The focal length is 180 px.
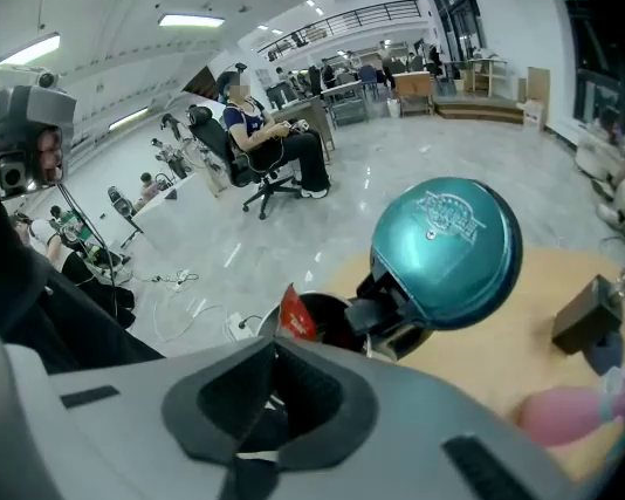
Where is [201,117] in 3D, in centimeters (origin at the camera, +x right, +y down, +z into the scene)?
(-87.7, -113.6, 110.0)

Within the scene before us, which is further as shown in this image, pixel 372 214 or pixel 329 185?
pixel 329 185

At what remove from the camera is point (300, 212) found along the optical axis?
4.973ft

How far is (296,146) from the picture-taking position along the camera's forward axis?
1250mm

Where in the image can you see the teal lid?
[447, 253]

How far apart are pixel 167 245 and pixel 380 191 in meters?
2.66

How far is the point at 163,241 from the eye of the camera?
195.7 cm

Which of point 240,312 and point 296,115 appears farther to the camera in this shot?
point 296,115

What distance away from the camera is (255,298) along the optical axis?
1.01m

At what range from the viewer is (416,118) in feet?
8.34

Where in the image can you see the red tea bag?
(294, 312)

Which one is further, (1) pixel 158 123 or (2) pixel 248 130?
(1) pixel 158 123

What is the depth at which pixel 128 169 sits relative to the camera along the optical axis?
267.9 cm

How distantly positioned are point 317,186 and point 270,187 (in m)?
0.51

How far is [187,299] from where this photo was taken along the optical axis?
3.758 ft

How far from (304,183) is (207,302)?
1.27 metres

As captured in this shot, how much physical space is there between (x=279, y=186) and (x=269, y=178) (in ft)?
0.50

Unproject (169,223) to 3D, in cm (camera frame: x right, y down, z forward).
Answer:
(-169.9, -34.0, 168.6)

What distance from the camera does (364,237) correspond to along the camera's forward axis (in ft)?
3.72
